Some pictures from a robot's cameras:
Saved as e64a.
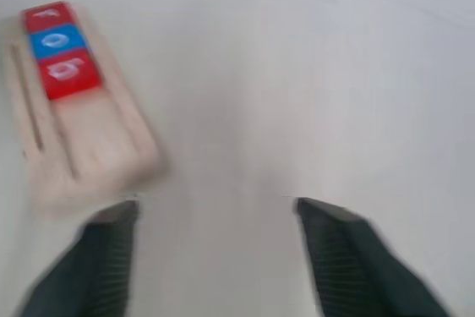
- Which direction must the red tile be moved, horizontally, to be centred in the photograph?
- Right.
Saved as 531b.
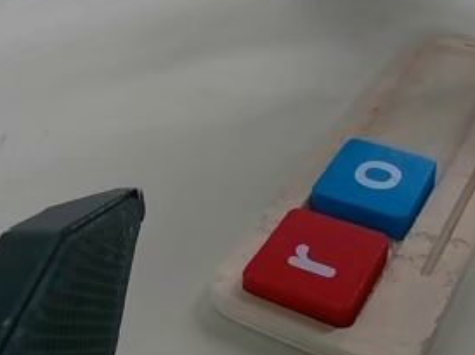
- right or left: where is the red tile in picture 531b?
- Right.
